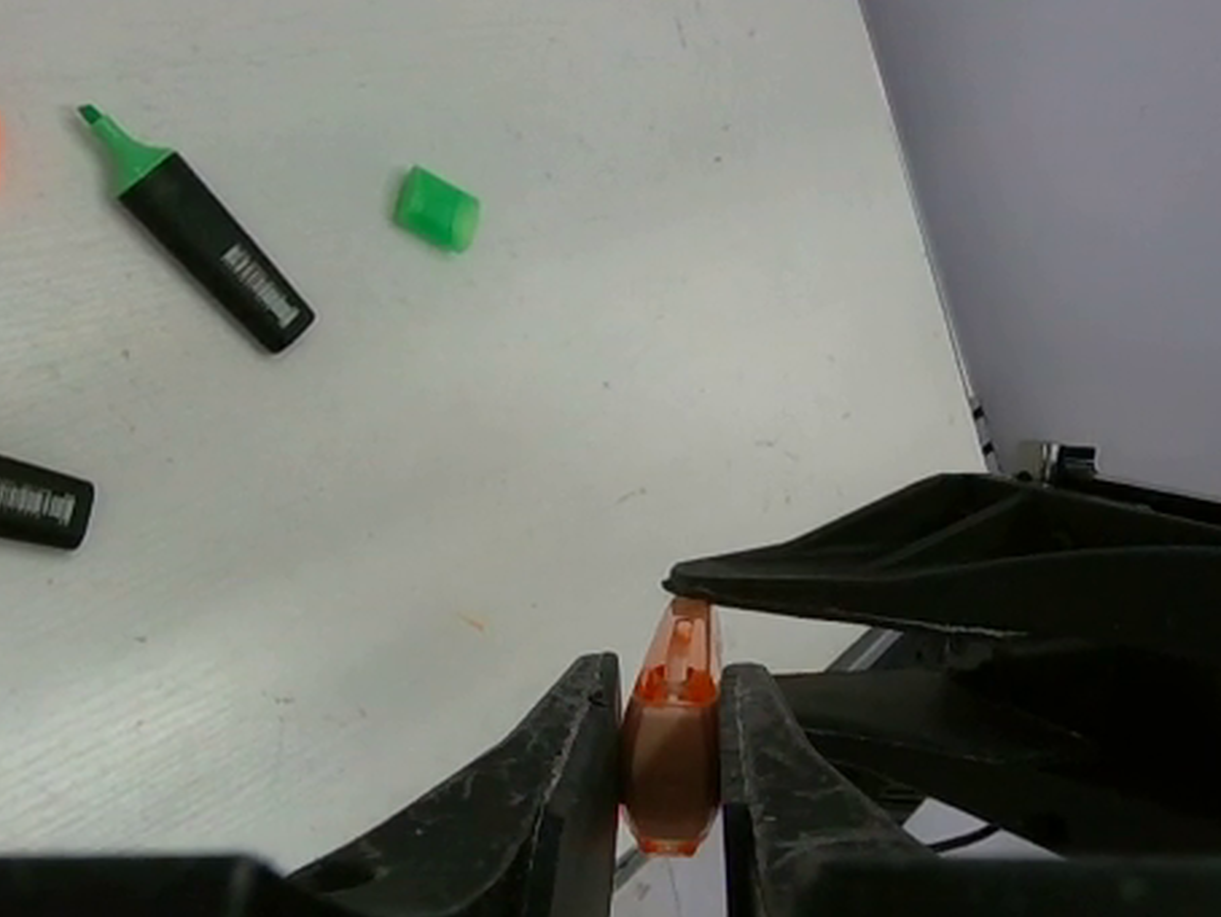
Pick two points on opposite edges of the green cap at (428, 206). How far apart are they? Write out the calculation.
True span ≈ 3.3 cm
Endpoints: (403, 194), (475, 230)
Apparent span = sqrt((475 - 403)^2 + (230 - 194)^2) = 80 px
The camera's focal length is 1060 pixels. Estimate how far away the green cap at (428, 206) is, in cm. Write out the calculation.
Distance from the camera = focal length * true span / apparent span = 1060 * 3.3 / 80 = 43.7 cm
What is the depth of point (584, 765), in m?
0.105
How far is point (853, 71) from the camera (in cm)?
69.9
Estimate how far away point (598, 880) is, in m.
0.111
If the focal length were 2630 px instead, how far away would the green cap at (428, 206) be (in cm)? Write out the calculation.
Distance from the camera = focal length * true span / apparent span = 2630 * 3.3 / 80 = 108.5 cm
